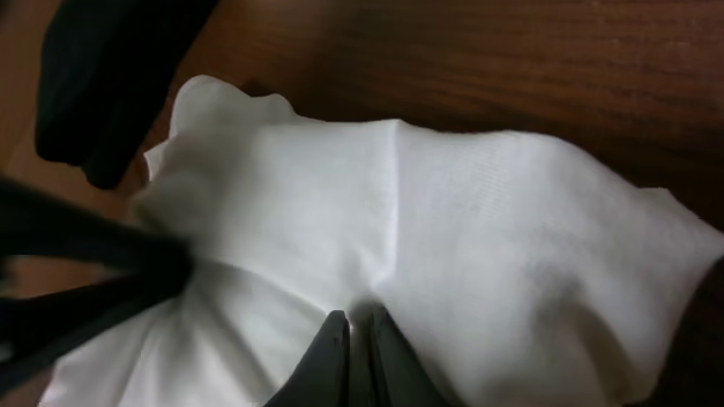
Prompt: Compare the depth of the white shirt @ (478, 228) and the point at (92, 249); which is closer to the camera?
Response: The white shirt @ (478, 228) is nearer the lens.

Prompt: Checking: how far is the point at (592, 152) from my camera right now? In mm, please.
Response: It's 95 mm away.

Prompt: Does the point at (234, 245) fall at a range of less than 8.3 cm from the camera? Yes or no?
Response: no

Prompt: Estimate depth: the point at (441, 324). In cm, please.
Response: It's about 8.5 cm away.

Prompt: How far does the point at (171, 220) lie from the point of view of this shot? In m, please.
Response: 0.165 m.

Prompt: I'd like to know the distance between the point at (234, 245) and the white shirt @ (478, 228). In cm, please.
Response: Around 9.4 cm, point to point.

